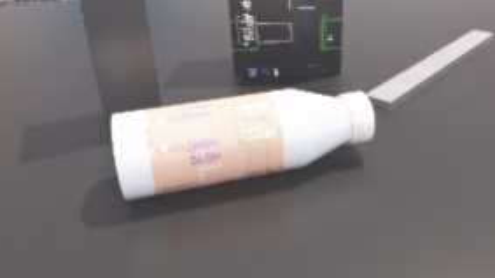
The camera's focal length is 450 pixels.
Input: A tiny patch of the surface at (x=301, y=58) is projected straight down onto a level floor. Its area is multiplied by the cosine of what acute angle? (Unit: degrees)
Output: 90 degrees.
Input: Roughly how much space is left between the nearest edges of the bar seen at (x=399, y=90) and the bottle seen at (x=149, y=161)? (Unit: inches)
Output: 2.1 in.
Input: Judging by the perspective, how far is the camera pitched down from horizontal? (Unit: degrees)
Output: 29 degrees.
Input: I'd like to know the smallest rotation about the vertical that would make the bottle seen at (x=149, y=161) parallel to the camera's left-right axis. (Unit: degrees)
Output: 12 degrees.
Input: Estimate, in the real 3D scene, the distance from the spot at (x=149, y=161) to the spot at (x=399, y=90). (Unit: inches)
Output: 7.9 in.
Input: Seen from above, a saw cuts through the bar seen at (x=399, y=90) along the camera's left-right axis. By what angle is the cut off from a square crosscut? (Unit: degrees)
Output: 48 degrees.
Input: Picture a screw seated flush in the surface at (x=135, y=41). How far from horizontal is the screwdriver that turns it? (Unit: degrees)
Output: 0 degrees.
